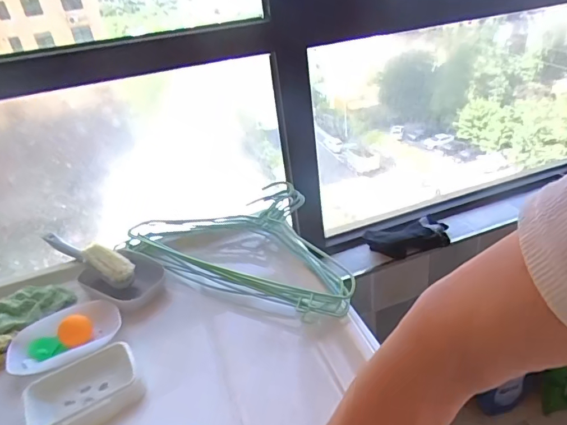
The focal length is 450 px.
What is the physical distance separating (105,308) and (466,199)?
860 millimetres

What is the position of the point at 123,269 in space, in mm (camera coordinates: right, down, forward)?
(-221, 79, 645)

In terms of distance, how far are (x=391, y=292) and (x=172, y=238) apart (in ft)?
1.680

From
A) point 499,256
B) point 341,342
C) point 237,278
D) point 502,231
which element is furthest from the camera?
point 502,231

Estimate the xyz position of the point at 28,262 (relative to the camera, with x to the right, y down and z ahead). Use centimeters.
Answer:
(-45.4, 9.0, 84.9)

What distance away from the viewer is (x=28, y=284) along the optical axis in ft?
2.347

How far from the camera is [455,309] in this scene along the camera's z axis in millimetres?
271

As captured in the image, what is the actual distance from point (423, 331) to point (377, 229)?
0.758 m

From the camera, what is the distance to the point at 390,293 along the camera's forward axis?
39.54 inches

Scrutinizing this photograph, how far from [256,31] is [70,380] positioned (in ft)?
2.019

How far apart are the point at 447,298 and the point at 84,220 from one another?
74.5cm

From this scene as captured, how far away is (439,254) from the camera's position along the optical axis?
99.3 centimetres

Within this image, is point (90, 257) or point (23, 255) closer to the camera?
point (90, 257)

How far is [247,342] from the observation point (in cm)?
57.0

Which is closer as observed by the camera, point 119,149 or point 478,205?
point 119,149

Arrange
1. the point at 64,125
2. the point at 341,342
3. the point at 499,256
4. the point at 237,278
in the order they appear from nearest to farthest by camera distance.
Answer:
the point at 499,256
the point at 341,342
the point at 237,278
the point at 64,125

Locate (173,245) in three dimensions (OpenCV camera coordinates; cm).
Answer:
(-18.1, 5.6, 76.6)

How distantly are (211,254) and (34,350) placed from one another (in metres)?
0.284

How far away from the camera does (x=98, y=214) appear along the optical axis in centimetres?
86.4

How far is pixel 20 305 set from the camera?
2.142 feet

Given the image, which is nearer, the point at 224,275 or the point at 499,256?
the point at 499,256

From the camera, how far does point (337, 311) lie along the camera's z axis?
55.4 centimetres

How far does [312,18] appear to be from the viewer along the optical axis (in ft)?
2.727
